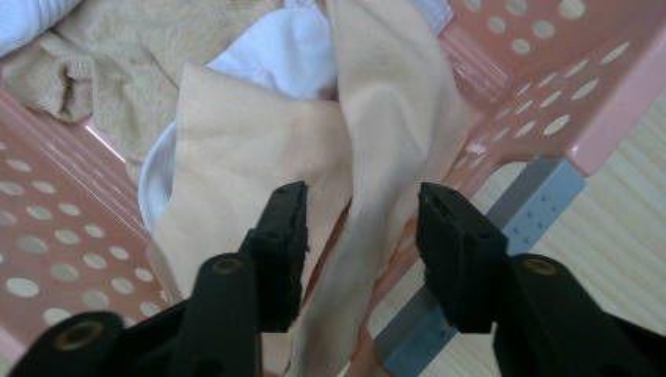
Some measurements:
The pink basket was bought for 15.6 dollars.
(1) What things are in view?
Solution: A pink basket with a grey handle, beige and white cloth items, a black gripper and a light wood-look surface are in view.
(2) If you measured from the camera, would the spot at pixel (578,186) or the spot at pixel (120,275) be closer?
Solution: the spot at pixel (578,186)
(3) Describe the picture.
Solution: An open black gripper is over a pink perforated basket holding beige and white fabric items, with a light wood-look surface beneath.
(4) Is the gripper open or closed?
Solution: It is open.
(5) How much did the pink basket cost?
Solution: The pink basket cost 15.6 dollars.
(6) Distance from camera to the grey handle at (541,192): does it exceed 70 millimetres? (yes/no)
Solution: yes
